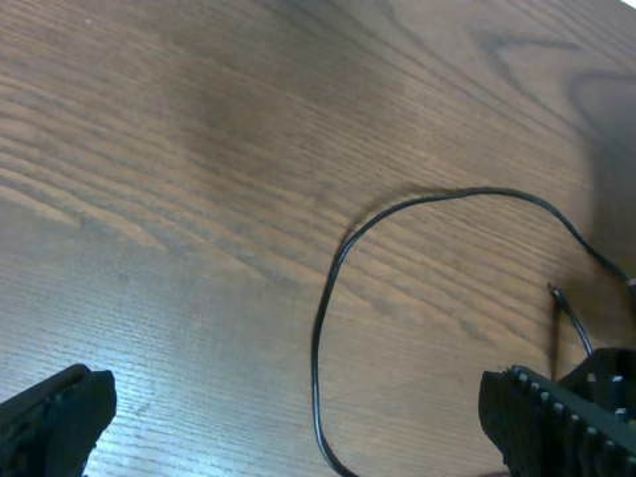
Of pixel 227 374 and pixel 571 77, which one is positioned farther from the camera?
pixel 571 77

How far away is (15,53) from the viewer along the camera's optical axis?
0.893 ft

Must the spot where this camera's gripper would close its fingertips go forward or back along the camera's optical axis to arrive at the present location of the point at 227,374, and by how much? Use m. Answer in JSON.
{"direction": "forward", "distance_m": 0.212}

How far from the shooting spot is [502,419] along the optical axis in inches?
4.02

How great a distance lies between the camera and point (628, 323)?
1.367 ft

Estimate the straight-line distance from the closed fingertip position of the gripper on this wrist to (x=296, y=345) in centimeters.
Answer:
23.2

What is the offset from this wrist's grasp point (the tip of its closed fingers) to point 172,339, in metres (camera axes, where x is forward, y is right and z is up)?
(0.202, -0.097, -0.037)

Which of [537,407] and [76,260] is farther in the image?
[76,260]

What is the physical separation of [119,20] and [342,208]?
207mm

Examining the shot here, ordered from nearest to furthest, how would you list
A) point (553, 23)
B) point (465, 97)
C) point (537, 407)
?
point (537, 407) → point (465, 97) → point (553, 23)

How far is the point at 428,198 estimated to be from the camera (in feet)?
1.175

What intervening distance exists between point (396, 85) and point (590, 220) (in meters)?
0.224

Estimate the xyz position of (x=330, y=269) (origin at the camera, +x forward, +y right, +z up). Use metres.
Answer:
(0.331, 0.009, -0.024)

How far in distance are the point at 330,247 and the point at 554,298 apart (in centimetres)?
21.6

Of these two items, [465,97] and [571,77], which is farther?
[571,77]

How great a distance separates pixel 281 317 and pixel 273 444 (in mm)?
94

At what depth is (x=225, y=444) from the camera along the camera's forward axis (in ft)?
1.002

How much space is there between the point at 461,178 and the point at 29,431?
0.352m

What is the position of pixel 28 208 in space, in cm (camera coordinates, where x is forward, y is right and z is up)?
(27.2, -19.0, 2.0)

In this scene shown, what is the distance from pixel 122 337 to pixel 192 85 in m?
0.183

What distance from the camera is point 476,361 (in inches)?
14.44

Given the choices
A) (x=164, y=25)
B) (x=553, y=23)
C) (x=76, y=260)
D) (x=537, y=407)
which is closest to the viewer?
(x=537, y=407)

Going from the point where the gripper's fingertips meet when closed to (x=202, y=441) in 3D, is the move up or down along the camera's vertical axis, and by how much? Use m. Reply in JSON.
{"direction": "down", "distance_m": 0.110}

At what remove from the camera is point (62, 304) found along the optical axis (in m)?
0.277

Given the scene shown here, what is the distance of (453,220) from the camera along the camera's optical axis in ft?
1.196

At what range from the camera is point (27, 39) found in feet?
0.901

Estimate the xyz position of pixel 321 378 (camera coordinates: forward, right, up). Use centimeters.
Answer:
(32.7, 0.2, -10.6)
